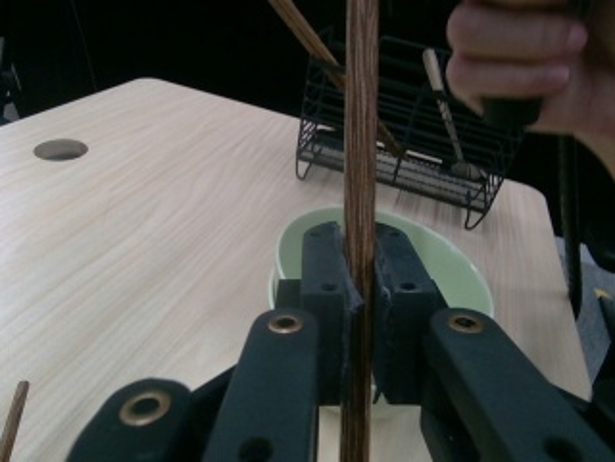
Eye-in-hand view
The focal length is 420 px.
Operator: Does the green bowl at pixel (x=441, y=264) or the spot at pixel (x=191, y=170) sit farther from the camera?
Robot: the spot at pixel (x=191, y=170)
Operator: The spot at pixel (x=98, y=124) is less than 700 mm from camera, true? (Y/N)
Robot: Y
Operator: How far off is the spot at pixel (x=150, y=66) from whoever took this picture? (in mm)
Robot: around 1295 mm
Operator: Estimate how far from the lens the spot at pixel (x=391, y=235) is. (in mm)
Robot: around 102 mm
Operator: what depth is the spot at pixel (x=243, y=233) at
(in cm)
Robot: around 36.8 cm
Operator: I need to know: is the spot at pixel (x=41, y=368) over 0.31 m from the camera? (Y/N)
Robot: N
